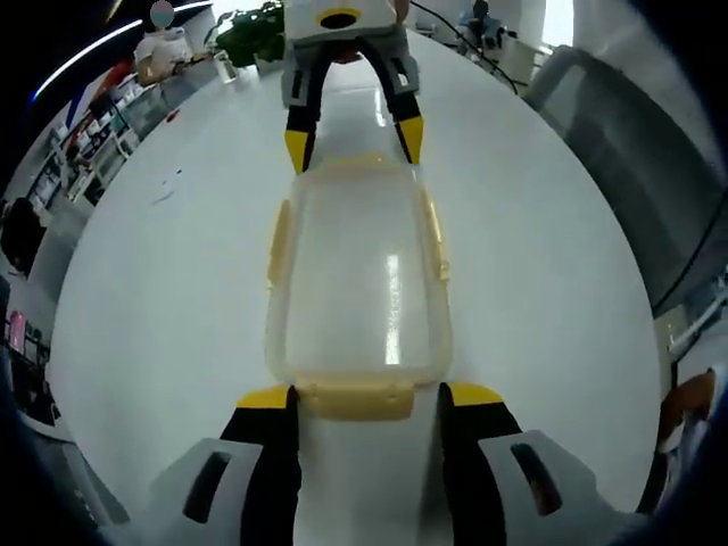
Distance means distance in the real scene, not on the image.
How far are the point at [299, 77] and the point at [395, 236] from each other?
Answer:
157 mm
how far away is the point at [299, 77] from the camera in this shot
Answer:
144 mm
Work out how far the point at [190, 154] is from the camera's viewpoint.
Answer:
289 mm
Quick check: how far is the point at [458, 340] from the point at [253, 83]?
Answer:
751 mm
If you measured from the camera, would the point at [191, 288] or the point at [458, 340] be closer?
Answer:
The point at [458, 340]
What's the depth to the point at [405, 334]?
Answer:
139 mm
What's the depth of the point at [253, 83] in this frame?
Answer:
451 mm
